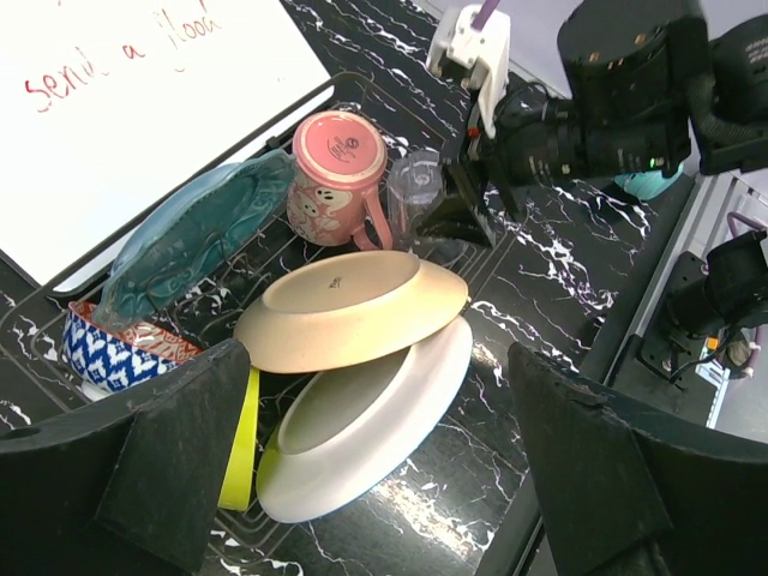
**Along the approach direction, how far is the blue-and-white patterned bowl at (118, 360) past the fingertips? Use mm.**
91 millimetres

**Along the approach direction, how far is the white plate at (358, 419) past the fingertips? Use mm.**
48 millimetres

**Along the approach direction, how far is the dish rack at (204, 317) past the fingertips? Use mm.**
202 millimetres

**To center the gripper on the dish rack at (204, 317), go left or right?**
left

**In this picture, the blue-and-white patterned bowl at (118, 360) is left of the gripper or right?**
left

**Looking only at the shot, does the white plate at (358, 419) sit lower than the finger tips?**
yes

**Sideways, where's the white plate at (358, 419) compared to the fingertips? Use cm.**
1.6 centimetres to the left

